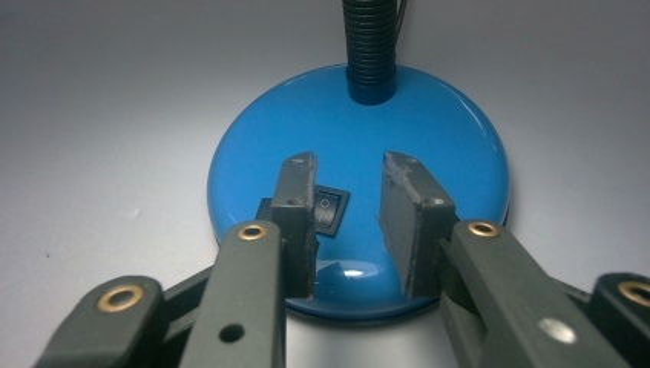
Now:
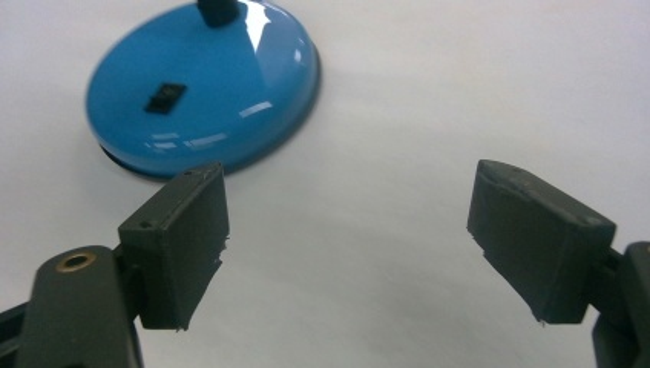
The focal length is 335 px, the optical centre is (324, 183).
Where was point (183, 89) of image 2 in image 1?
[347, 199]
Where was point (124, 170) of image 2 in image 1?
hidden
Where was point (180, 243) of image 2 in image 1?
on the gripper
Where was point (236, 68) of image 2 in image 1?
hidden
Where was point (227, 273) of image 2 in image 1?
out of view
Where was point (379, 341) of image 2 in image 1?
out of view
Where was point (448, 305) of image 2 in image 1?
out of view
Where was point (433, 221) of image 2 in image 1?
out of view
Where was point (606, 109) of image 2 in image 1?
out of view
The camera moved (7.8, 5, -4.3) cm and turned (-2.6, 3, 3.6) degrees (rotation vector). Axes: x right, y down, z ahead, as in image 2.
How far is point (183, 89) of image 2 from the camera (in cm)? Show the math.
In image 1: (347, 199)
Lens distortion: small
Corrected for the turn = (347, 199) rotated by (2.6, -3, -3.6) degrees = (330, 183)
Shift in x = 330 - 183 = 147 px
Pixels from centre = 330 - 324 = 6 px
Depth = (focal length * move right - pixels from centre * move ahead) / shift = (335 * 7.8 - 6 * (-4.3)) / 147 = (2613 - (-25.8)) / 147 = 2638.8 / 147 = 18.0 cm
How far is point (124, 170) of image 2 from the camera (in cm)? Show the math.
In image 1: hidden, so can't triangulate
Estimated depth ≈ 18.8 cm
